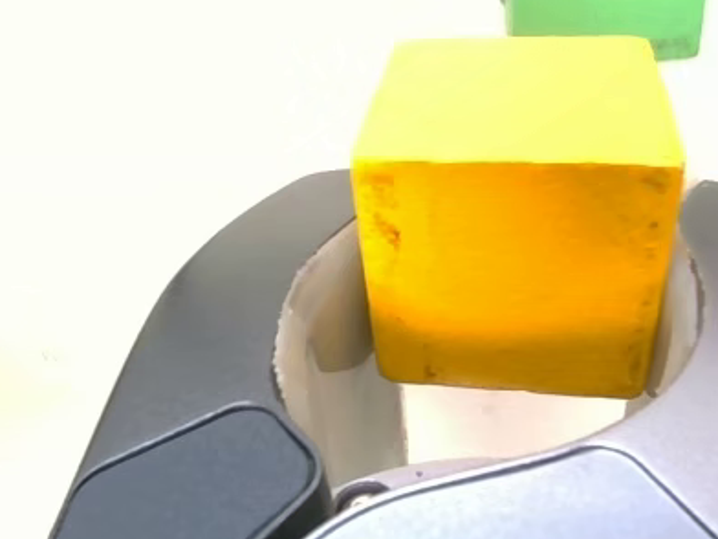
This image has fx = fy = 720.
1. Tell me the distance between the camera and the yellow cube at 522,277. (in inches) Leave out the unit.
3.5
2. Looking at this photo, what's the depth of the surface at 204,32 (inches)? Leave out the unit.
7.9
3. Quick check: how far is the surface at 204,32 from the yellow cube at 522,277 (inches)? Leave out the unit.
5.7
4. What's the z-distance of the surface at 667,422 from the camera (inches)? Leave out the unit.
2.5
